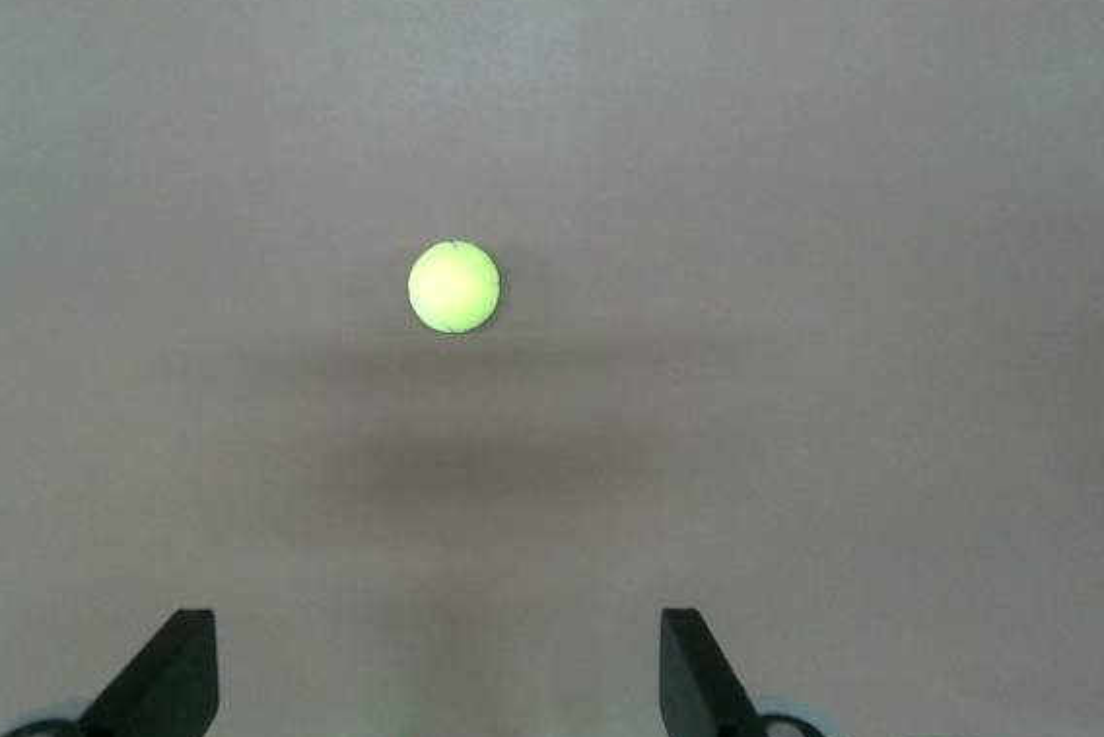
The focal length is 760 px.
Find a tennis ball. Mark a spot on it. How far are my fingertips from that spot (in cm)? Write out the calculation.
Where the fingertips would meet: at (440, 622), depth ≈ 16.4 cm
Tennis ball: at (453, 279), depth ≈ 52.9 cm
Ahead = object depth - fingertip depth = 52.9 - 16.4 = 36.5 cm
Right of the fingertips ≈ -1.4 cm
Down from the fingertips ≈ -10.3 cm
Distance = √(ahead² + right² + down²) = √(36.5² + (-1.4)² + (-10.3)²) = 38.0 cm
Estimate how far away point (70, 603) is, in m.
0.643
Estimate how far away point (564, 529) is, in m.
0.620
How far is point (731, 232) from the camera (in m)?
0.563
